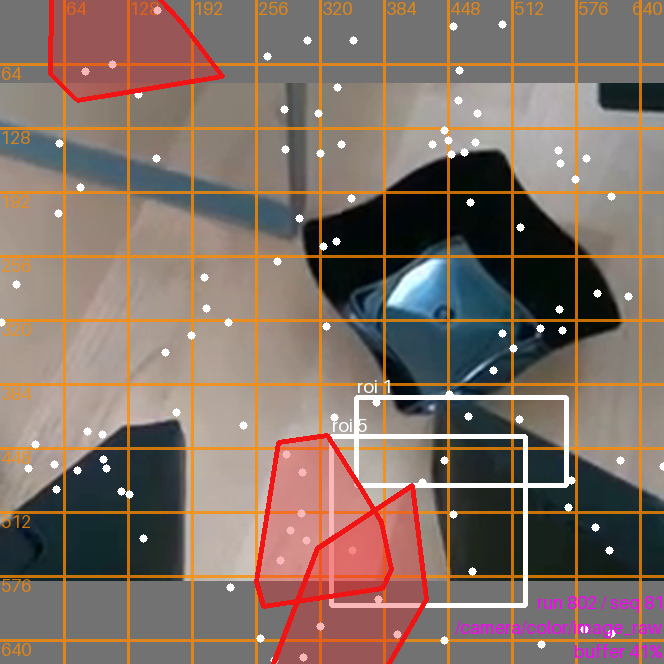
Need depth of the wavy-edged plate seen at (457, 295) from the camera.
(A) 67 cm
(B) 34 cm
B

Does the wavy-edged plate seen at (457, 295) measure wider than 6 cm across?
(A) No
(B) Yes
B

